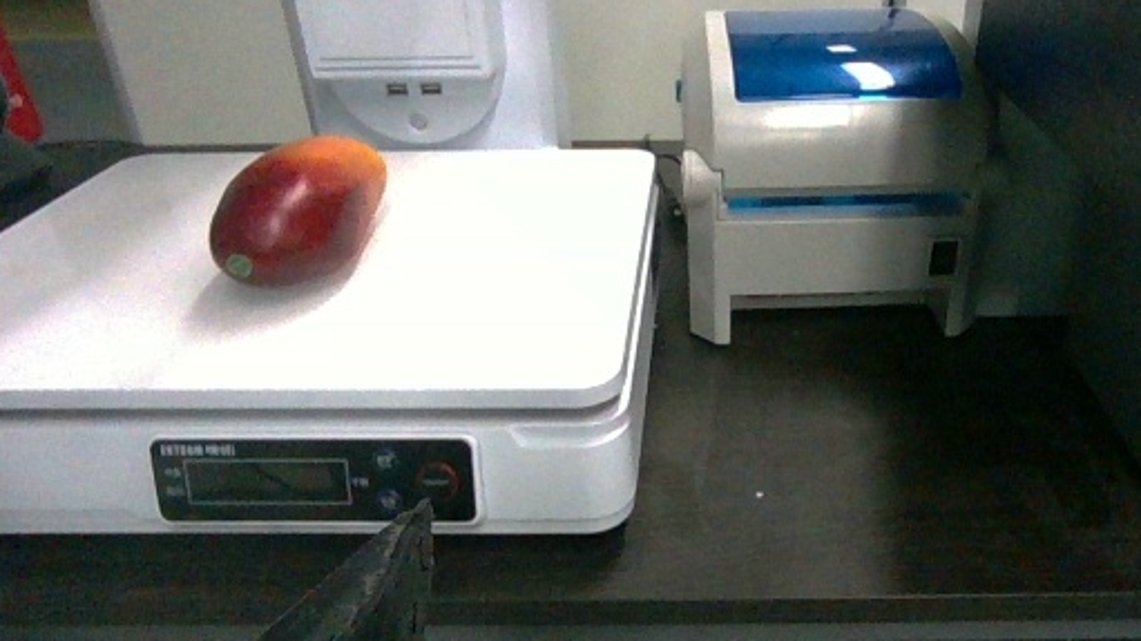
Would the mango make it through a 0.051 metres-wide passage? True or false? -> False.
